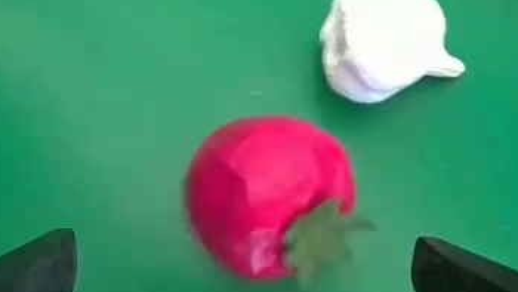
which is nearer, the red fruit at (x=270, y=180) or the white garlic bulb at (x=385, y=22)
the red fruit
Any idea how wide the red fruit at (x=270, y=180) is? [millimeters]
approx. 64 millimeters
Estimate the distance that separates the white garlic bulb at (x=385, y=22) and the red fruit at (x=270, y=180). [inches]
approx. 3.5 inches
